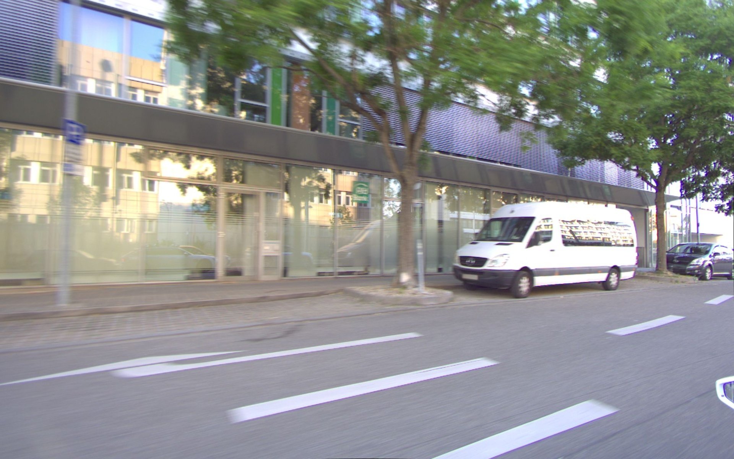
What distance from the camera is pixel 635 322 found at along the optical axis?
22.1ft

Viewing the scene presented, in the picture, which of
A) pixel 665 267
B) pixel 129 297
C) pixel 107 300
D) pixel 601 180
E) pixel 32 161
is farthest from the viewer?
pixel 601 180

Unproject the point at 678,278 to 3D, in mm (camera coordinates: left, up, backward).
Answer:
(-12032, -1735, -14656)

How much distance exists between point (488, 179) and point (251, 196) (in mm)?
9587

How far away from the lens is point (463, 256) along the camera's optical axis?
10.4 meters

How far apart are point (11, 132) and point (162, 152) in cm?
307

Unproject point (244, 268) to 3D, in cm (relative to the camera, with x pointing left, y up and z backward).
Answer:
(376, -103, -1130)

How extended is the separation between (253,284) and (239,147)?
3.81 m

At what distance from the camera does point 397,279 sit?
8.92m

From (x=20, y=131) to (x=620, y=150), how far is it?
16729 millimetres

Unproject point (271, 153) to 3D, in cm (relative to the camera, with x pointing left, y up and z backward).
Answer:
(297, 227, -1132)

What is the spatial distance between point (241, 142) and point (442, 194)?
27.1 ft

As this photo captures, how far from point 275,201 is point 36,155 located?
578 cm

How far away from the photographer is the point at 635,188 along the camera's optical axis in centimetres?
1940

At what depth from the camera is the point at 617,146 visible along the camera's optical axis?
1249cm

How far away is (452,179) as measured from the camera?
50.2 feet

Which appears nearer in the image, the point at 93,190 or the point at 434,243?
the point at 93,190

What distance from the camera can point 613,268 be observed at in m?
12.3

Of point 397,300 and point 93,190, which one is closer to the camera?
point 397,300

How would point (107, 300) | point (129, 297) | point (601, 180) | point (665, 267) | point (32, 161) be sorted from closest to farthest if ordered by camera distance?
point (107, 300)
point (129, 297)
point (32, 161)
point (665, 267)
point (601, 180)

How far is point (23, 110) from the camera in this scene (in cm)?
806

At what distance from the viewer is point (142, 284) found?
965 centimetres

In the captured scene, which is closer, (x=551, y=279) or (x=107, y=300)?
(x=107, y=300)
